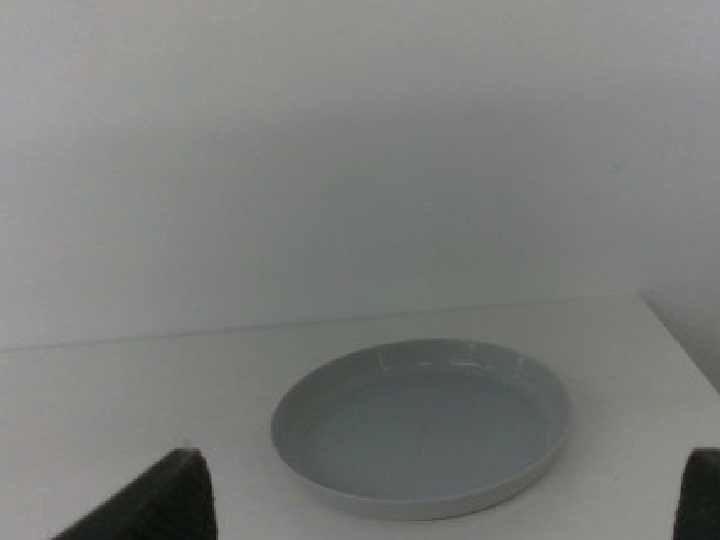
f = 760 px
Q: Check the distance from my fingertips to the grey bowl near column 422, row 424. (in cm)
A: It's 37.5 cm.
